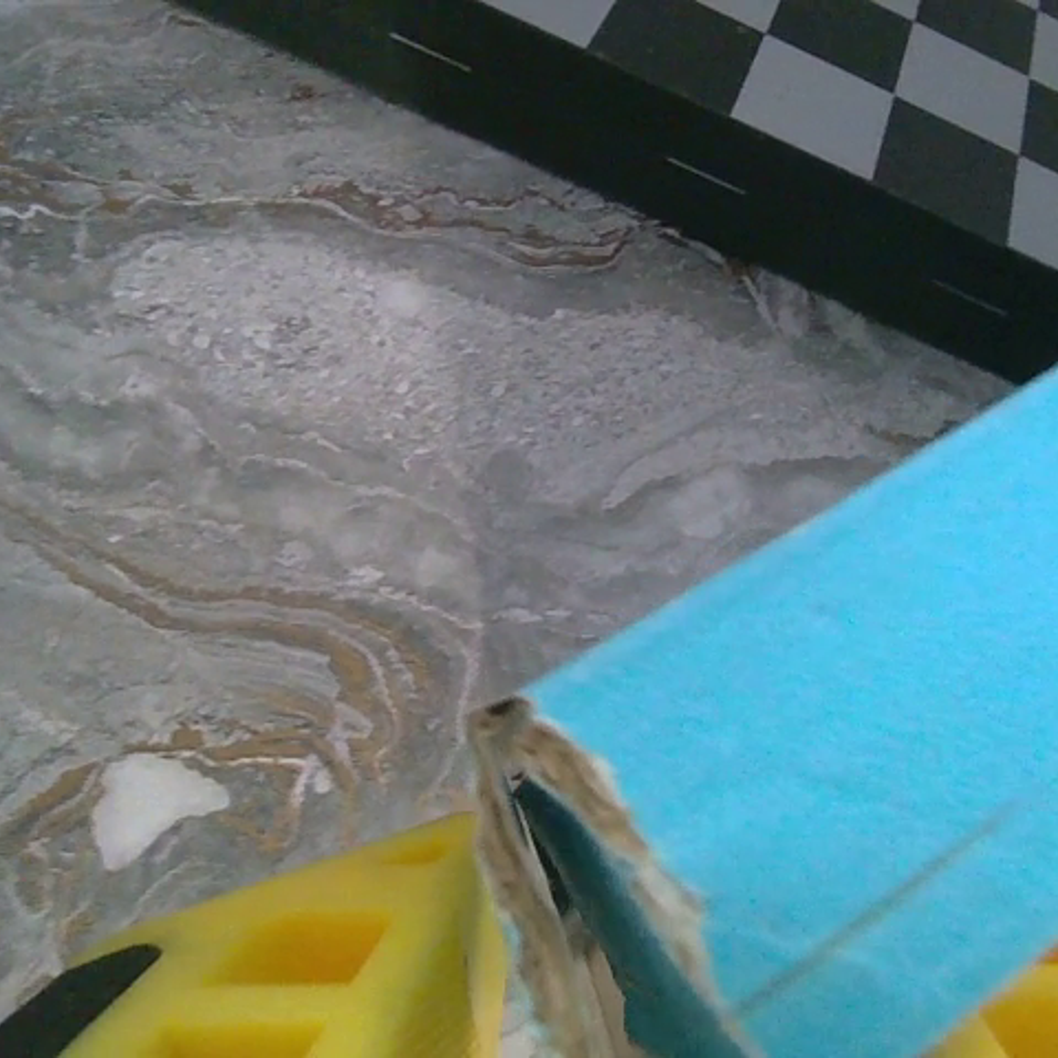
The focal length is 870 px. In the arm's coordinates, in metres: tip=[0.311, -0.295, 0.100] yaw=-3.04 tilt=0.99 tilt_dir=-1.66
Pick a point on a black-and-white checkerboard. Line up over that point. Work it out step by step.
Black-and-white checkerboard: at (990, 111)
Spot straight below the gripper: (648, 855)
Offset right in the image ≈ 0.113 m
Offset up in the image ≈ 0.214 m
Image right, in the arm's axes = (cos(yaw), sin(yaw)) = (cos(-3.04), sin(-3.04)) = (-0.995, -0.101)
Image up, in the arm's axes = (-sin(yaw), cos(yaw)) = (0.101, -0.995)
Move = offset right * image right + offset up * image up = 0.113 * (-0.995, -0.101) + 0.214 * (0.101, -0.995) = (-0.091, -0.224) m
Target = tip + move = (0.311, -0.295) + (-0.091, -0.224) = (0.220, -0.519) m
Length of the move = sqrt((-0.091)^2 + (-0.224)^2) = 0.242 m
Lined up already (within 0.02 m)? 0.242 >= 0.02, so no
